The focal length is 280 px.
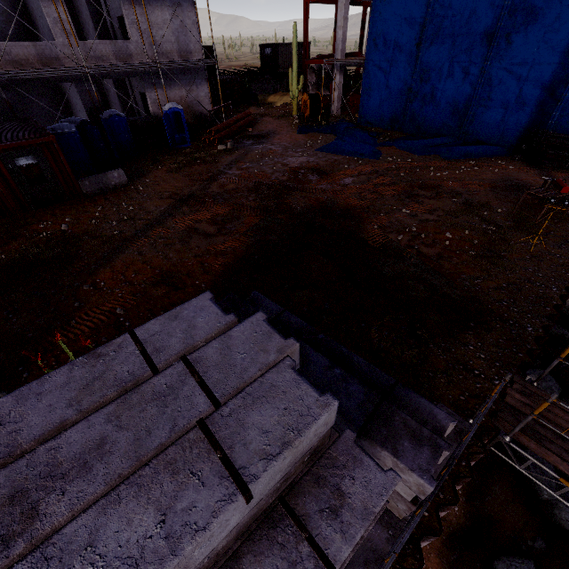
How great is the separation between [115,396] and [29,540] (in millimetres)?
879

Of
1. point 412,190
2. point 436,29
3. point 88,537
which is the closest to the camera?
point 88,537

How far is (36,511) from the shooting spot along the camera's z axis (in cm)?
170

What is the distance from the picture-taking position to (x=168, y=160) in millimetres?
16781

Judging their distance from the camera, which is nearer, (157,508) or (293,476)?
(157,508)

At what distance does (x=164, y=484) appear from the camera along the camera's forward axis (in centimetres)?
179

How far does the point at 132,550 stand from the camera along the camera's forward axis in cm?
156

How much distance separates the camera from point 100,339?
659 cm

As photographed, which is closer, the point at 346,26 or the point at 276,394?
the point at 276,394

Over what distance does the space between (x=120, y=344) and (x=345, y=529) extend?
2.44 meters

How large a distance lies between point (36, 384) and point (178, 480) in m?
1.54

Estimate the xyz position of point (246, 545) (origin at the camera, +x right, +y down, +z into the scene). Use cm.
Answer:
(-28, 195, 213)

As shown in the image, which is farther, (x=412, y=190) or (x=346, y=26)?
(x=346, y=26)

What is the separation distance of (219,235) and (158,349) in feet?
26.8

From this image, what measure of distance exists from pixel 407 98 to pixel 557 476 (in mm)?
21784

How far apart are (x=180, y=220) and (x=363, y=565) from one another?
10.8 meters

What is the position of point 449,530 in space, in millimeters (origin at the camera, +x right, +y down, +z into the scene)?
(5099, 7601, 8797)

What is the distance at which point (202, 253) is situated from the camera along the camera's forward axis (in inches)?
362

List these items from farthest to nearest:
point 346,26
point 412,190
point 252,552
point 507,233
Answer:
point 346,26 → point 412,190 → point 507,233 → point 252,552

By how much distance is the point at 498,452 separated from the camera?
197 inches

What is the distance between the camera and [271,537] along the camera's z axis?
7.08ft

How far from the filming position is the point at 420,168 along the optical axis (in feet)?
48.2

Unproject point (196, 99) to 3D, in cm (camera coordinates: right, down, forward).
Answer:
(-651, -1377, 2114)
